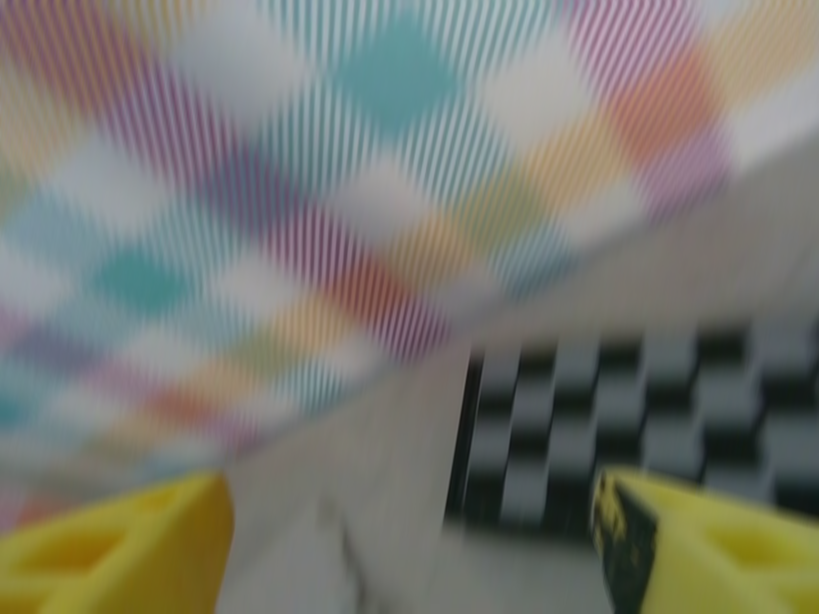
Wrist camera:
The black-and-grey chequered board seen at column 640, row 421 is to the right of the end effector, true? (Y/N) Y
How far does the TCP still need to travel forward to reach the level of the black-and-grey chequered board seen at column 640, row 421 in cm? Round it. around 26 cm
